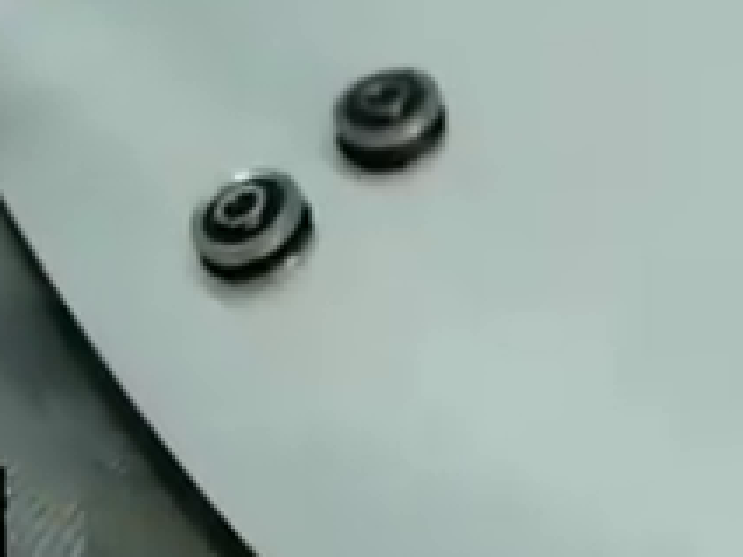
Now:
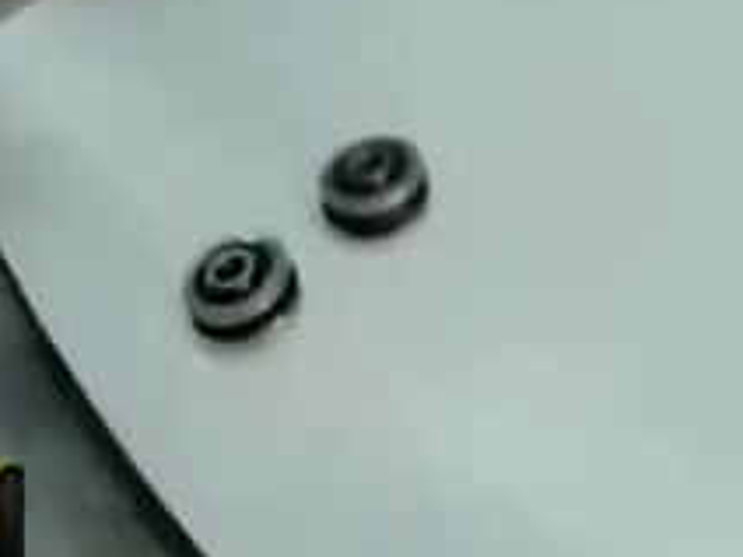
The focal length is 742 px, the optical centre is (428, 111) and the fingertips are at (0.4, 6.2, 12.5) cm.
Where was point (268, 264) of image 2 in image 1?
[279, 200]
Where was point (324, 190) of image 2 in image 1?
[337, 122]
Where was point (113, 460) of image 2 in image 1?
[126, 420]
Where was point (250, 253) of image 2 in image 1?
[261, 189]
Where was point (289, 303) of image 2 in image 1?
[302, 241]
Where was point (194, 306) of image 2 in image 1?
[202, 245]
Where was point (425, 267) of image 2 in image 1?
[443, 204]
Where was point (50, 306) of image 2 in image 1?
[57, 259]
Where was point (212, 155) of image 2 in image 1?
[216, 106]
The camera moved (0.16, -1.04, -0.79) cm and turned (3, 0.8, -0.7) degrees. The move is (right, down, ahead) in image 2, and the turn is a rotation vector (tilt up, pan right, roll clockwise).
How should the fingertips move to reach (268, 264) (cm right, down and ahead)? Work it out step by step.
In image 1: (279, 200)
Lens distortion: too large to triangulate
Estimated depth ≈ 26.0 cm
Right of the camera ≈ -5.8 cm
Down from the camera ≈ 5.5 cm
From the fingertips = (right, down, depth) - fingertips = (-5.8, 5.5, 26.0) - (0.4, 6.2, 12.5) = (-6.2, -0.7, 13.5) cm
Between the fingers? no
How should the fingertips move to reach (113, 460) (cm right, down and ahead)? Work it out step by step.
In image 1: (126, 420)
Lens distortion: too large to triangulate
Estimated depth ≈ 23.9 cm
Right of the camera ≈ -11.8 cm
Down from the camera ≈ 13.1 cm
From the fingertips = (right, down, depth) - fingertips = (-11.8, 13.1, 23.9) - (0.4, 6.2, 12.5) = (-12.2, 6.9, 11.4) cm
Between the fingers? no
